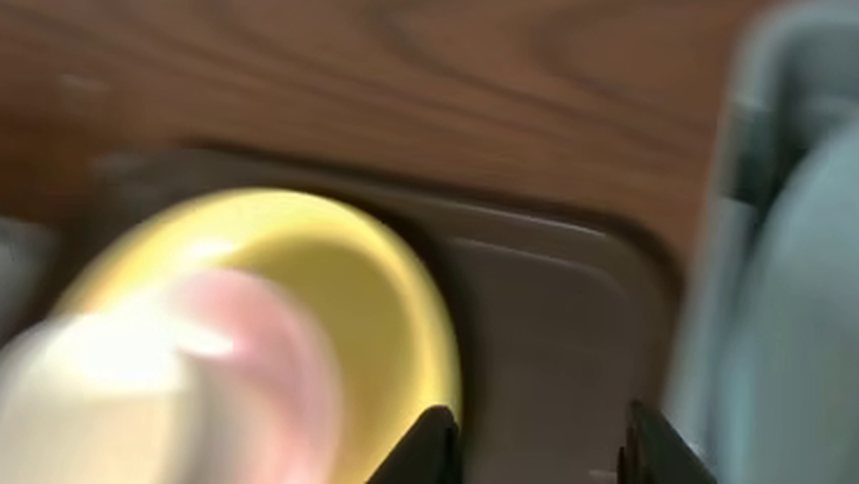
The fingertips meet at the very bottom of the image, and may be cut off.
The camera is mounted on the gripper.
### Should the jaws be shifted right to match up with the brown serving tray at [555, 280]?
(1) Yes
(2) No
1

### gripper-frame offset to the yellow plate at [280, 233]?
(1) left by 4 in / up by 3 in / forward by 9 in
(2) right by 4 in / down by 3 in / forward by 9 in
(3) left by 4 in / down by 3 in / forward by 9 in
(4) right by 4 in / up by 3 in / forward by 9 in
3

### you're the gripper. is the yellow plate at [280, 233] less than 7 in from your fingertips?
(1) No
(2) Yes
1

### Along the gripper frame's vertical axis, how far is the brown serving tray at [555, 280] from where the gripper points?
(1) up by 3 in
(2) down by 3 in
2

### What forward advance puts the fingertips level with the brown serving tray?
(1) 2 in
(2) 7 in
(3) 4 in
2

